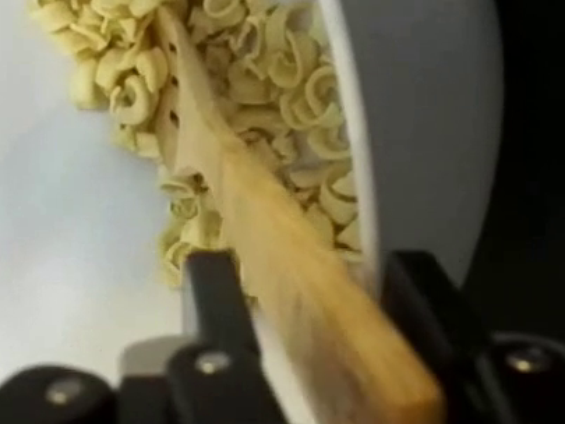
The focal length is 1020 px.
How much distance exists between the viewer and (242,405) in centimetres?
11.9

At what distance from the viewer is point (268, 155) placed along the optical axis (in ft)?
1.21

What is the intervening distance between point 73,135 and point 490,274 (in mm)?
171

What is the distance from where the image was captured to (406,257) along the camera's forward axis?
168mm

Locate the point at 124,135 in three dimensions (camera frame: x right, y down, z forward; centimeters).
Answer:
(-6.4, -3.1, 40.8)

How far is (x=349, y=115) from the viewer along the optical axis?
0.572ft

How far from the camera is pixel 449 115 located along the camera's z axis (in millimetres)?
216

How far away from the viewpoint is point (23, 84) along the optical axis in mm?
400

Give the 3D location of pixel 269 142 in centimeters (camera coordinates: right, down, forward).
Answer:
(-0.5, -2.5, 37.2)

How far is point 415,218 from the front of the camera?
19.7 centimetres

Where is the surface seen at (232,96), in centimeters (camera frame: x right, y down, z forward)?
(-1.9, -4.2, 37.5)

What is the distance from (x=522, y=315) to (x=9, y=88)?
21.0 centimetres

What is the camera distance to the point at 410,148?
194 millimetres

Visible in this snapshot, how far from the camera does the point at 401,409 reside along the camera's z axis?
0.14 m

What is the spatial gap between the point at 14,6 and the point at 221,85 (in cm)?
8.8

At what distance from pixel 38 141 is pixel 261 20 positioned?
107mm

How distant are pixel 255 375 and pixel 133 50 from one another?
0.921 ft
